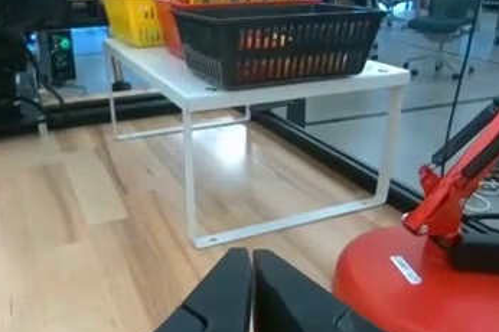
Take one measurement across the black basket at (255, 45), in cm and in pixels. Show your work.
True size ≈ 15.6 cm
Edge pixels: (185, 51), (375, 35)
Size in the image = sqrt((375 - 185)^2 + (51 - 35)^2) = 191 px
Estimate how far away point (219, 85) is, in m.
0.363
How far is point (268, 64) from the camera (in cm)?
35.5
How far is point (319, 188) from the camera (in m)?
0.522
